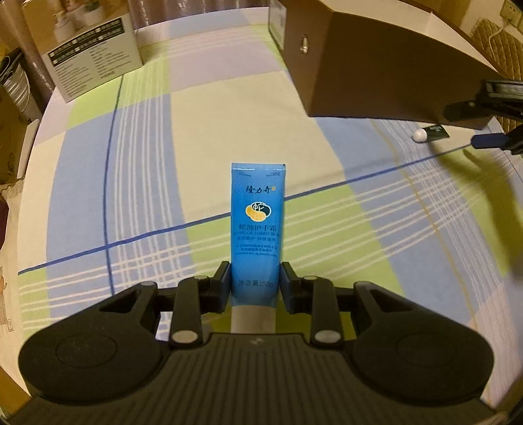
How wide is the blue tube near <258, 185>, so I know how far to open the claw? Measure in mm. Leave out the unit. 27
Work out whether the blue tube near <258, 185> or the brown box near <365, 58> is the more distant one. brown box
